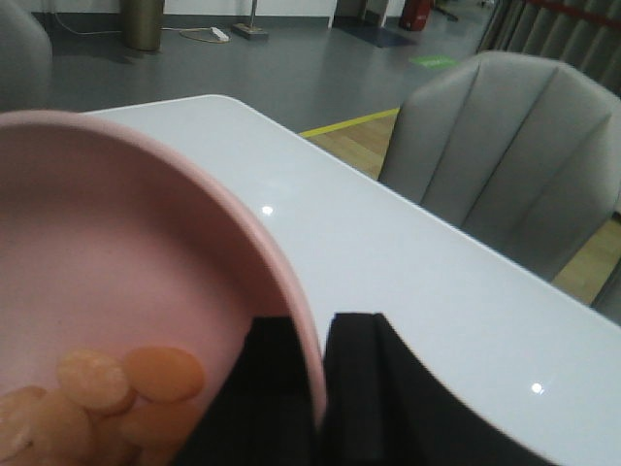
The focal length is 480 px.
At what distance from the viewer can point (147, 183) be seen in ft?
0.445

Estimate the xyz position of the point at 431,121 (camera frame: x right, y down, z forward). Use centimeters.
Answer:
(26.1, -21.1, 101.5)

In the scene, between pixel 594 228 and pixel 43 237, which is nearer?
pixel 43 237

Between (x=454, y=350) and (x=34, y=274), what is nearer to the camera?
(x=34, y=274)

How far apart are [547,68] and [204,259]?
1027mm

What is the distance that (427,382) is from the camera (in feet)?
0.277

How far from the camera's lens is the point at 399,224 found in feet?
2.134

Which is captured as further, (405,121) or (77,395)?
(405,121)

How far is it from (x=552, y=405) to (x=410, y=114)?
2.230 feet

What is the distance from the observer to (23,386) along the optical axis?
0.521ft

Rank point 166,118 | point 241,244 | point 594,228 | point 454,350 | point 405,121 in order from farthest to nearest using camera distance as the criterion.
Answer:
point 405,121
point 594,228
point 166,118
point 454,350
point 241,244

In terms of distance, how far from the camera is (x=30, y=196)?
0.139m

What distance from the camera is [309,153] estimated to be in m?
0.760

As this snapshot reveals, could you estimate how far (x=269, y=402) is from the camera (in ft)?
0.264

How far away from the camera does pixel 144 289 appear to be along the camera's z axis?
0.521ft

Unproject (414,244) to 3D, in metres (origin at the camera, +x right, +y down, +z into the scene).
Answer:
(0.138, 0.029, 0.619)

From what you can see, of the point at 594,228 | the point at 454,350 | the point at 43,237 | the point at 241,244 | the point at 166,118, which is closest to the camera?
the point at 241,244

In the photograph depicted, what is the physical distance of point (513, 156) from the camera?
100.5 centimetres

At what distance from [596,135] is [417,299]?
0.601 metres

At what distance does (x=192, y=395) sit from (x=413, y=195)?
3.282ft

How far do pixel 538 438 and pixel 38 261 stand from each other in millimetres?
425

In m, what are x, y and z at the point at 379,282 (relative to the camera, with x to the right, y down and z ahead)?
(0.081, 0.068, 0.541)

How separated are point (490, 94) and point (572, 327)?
0.593 meters
